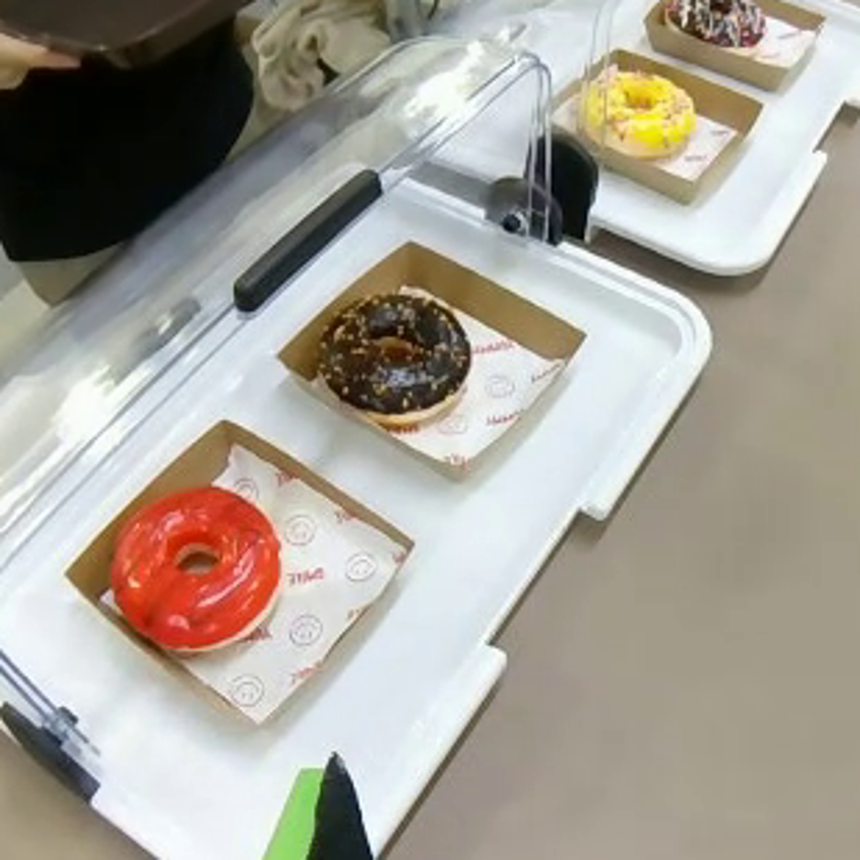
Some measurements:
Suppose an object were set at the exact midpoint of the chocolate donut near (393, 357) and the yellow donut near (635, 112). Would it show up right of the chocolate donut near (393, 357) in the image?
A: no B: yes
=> B
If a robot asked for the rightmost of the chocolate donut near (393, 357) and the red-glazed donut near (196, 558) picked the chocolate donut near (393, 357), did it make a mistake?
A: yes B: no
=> B
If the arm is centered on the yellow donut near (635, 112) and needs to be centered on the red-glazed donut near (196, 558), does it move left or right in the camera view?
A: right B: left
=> B
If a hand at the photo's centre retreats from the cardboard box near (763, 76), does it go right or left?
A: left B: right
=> A
